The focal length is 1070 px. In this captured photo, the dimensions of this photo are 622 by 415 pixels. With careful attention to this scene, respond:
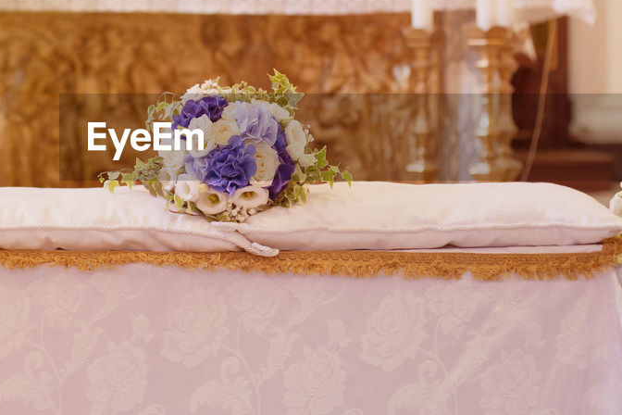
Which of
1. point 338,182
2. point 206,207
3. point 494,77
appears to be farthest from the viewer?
point 494,77

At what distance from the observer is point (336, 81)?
4.15 meters

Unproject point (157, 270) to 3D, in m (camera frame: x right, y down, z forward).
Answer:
(-0.27, 0.11, 1.88)

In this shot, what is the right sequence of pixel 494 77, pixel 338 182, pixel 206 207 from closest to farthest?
pixel 206 207
pixel 338 182
pixel 494 77

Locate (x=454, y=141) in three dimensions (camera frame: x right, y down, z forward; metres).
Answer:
(0.55, -0.26, 4.17)

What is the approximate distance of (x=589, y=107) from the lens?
644 cm

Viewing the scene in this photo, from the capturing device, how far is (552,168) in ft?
19.7

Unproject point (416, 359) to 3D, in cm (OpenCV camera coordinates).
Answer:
(19, 27, 192)

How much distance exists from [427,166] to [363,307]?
2.22 meters

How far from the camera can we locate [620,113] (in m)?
6.22

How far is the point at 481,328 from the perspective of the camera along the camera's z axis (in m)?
1.94

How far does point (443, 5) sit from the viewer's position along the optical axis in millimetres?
3977

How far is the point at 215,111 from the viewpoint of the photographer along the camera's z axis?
6.22ft

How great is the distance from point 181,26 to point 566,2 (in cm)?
146

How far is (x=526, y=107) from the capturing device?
671 cm

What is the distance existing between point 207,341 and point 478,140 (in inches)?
90.8

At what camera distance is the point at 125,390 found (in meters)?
1.88

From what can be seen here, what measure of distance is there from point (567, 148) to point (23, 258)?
521 cm

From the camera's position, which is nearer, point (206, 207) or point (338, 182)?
point (206, 207)

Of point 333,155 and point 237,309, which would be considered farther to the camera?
point 333,155

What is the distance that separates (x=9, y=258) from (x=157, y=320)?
0.93 ft

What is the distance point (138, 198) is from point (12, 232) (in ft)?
0.82

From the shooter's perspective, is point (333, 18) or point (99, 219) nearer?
point (99, 219)
